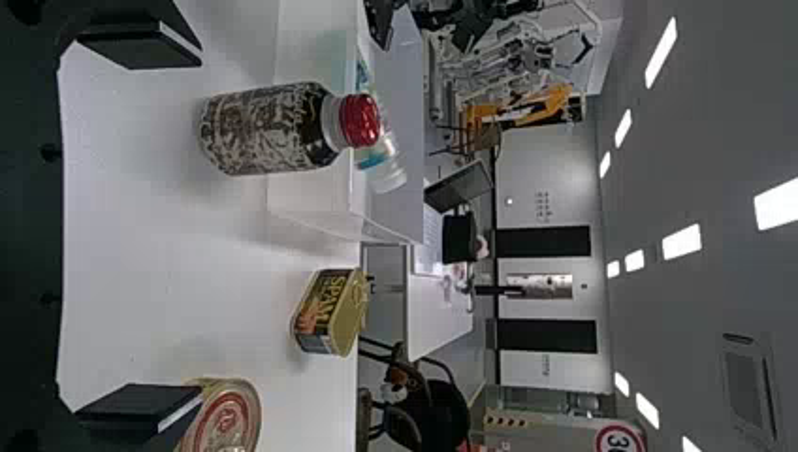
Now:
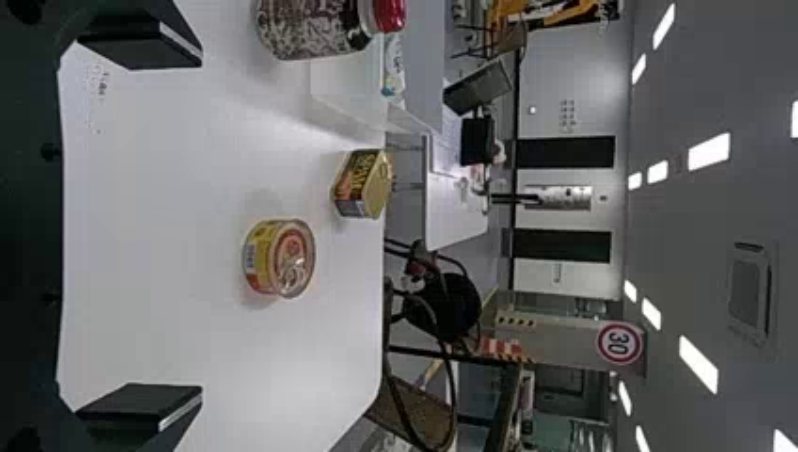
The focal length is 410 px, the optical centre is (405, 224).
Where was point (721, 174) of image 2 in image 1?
[696, 264]
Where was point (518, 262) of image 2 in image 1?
[504, 354]
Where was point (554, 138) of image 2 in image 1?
[531, 228]
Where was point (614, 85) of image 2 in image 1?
[584, 179]
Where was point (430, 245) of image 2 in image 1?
[411, 354]
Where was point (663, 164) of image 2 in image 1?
[639, 253]
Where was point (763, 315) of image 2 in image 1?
[768, 415]
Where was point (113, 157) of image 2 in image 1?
out of view
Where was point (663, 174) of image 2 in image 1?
[640, 262]
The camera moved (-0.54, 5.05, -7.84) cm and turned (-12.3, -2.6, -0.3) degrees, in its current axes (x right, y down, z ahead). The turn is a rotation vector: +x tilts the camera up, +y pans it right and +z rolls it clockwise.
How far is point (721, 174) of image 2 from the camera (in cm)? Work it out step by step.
Match in image 1: (696, 264)
Lens distortion: small
With the camera's turn undone = (696, 264) rotated by (12.3, 2.6, 0.3) degrees = (726, 177)
Parallax in x = 726 − 721 = 5 px, too small to triangulate
Depth ≈ 419.1 cm
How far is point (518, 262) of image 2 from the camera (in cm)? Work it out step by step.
Match in image 1: (504, 354)
Lens distortion: small
With the camera's turn undone = (504, 354) rotated by (12.3, 2.6, 0.3) degrees = (519, 263)
Parallax in x = 519 − 518 = 1 px, too small to triangulate
Depth ≈ 917.7 cm
